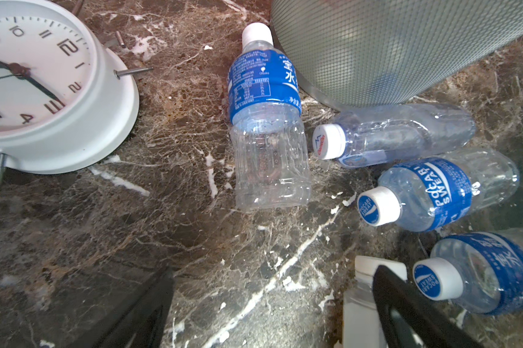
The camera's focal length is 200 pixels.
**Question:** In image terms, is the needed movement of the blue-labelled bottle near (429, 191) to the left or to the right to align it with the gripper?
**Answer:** Left.

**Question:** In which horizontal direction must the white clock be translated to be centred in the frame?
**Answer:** Right.

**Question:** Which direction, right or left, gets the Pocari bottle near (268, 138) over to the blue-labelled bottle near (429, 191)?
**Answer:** Right.

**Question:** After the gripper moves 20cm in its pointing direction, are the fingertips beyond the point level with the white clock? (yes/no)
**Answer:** Yes.

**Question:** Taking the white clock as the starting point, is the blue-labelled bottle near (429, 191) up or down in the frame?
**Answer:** Down.

